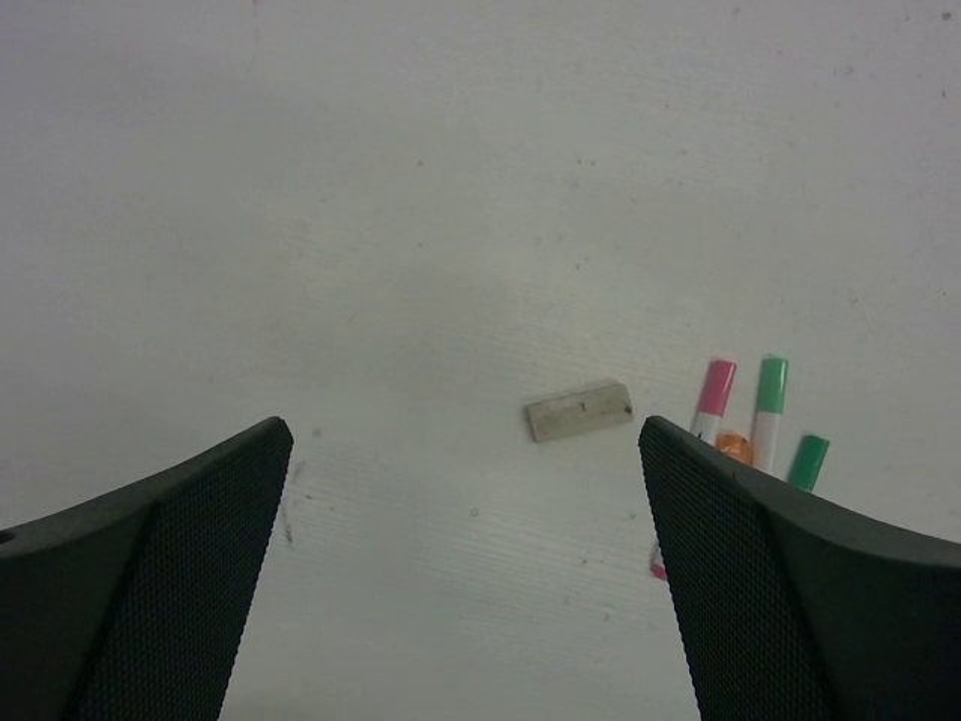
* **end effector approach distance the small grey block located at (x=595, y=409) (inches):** 4
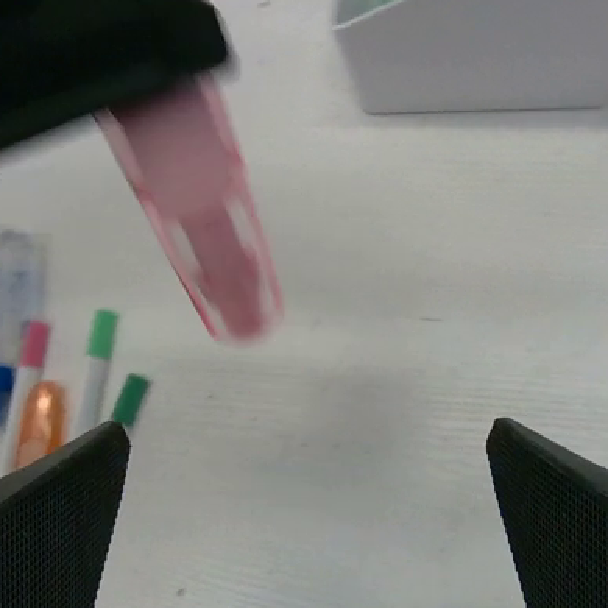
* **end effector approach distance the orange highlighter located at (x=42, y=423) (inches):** 5
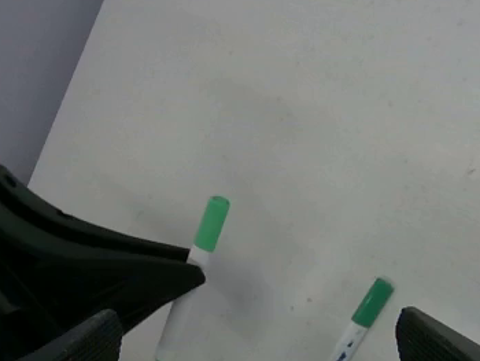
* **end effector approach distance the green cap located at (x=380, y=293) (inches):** 4
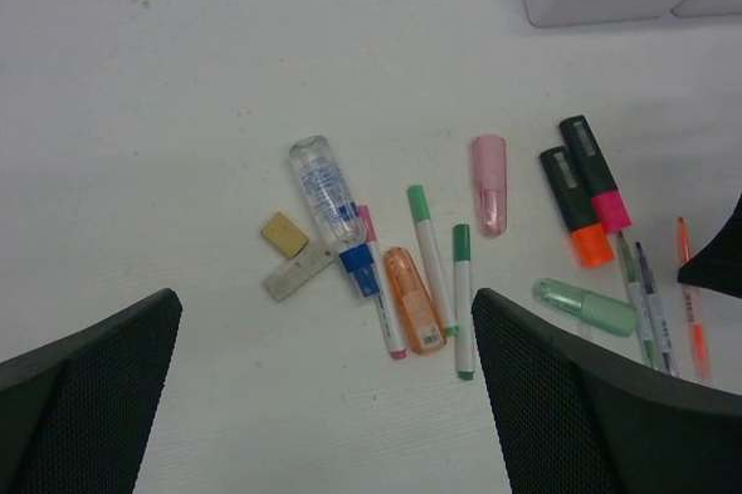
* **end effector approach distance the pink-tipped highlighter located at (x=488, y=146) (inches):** 10
